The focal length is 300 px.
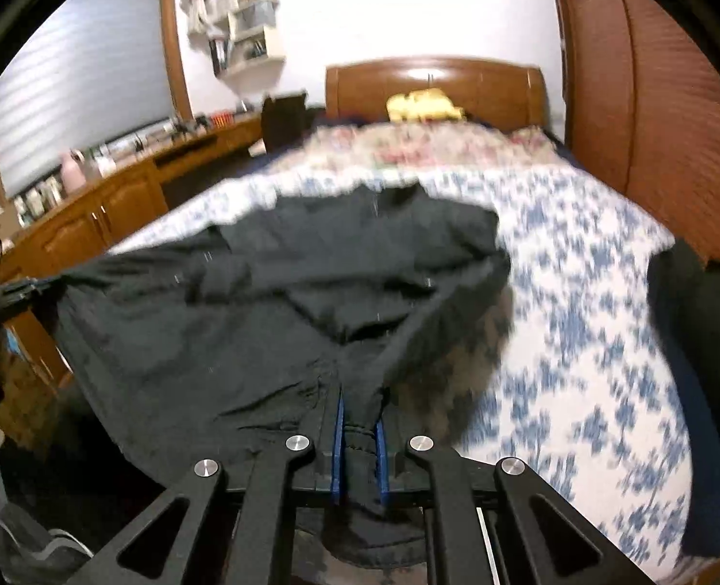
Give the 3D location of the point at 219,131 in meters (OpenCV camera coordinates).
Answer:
(-0.783, -0.910, 1.368)

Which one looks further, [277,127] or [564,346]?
[277,127]

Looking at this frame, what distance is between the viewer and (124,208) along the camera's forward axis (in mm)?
947

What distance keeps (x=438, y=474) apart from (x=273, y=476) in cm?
4.2

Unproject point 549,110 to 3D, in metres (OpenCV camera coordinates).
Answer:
(1.148, -1.114, 1.293)

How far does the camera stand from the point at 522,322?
27.7cm

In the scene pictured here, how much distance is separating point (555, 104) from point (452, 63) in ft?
2.21

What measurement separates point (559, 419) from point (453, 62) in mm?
1917

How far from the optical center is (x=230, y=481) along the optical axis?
6.2 cm

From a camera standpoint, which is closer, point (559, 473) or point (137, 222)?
point (559, 473)

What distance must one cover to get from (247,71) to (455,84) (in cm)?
139.4

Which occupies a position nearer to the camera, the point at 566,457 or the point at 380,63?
the point at 566,457

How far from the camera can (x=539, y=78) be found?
1.20 metres

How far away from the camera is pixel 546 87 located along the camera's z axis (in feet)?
3.99

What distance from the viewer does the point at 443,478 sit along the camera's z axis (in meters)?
0.06

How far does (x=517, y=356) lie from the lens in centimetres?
24.6

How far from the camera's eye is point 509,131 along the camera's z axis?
139.5 cm

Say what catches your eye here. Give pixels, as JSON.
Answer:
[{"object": "jacket", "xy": [273, 310]}]
